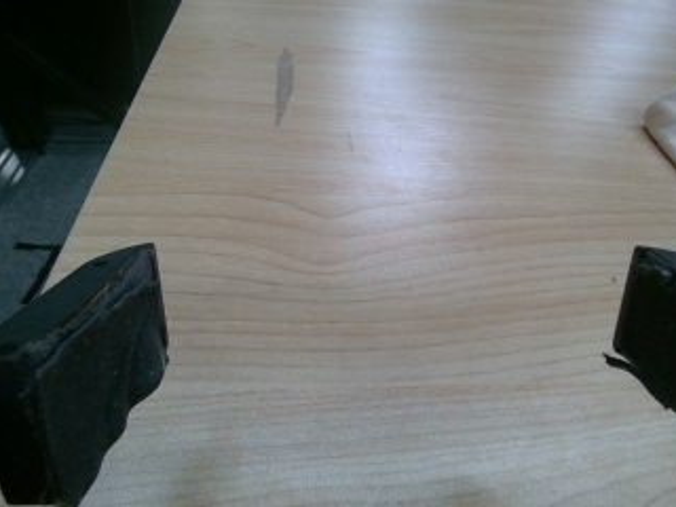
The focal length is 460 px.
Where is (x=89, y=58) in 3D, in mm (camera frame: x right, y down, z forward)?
(-607, -479, 1112)

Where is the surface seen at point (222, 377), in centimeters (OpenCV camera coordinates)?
(-3.1, 3.3, 12.3)

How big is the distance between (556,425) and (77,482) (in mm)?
115

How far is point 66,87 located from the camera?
3.583ft

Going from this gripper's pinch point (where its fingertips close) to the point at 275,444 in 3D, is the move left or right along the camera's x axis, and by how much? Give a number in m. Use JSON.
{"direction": "left", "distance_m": 0.027}

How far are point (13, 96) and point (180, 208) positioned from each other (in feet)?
3.944

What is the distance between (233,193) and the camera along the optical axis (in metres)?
0.178

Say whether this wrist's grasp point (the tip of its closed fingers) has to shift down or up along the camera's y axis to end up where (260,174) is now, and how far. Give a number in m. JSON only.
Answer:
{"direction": "up", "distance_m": 0.039}

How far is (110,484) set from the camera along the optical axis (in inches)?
4.02

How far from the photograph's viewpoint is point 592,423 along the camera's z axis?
0.126 m

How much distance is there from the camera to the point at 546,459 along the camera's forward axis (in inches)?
4.61

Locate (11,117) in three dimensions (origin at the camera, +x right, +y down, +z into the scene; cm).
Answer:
(-79.0, -33.1, 110.1)

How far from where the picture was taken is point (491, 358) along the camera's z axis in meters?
0.137

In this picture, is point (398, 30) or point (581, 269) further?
point (398, 30)

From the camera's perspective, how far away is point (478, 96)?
26.4 centimetres

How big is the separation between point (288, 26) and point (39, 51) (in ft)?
3.509

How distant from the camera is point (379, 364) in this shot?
0.132 m

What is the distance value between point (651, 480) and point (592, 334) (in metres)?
0.045

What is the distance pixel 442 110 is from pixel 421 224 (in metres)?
0.097

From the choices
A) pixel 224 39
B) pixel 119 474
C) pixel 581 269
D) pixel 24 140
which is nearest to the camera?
pixel 119 474

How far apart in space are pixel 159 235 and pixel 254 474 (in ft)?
0.288

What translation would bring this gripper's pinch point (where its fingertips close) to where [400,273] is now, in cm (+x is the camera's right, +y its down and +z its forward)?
(1.0, 0.0, 4.6)

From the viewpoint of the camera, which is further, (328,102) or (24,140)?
(24,140)

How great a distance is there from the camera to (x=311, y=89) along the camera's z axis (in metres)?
0.246

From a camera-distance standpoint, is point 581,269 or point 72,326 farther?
point 581,269

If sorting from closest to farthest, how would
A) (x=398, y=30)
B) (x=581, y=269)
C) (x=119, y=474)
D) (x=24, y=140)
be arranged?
1. (x=119, y=474)
2. (x=581, y=269)
3. (x=398, y=30)
4. (x=24, y=140)

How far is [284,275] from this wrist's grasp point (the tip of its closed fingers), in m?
0.048
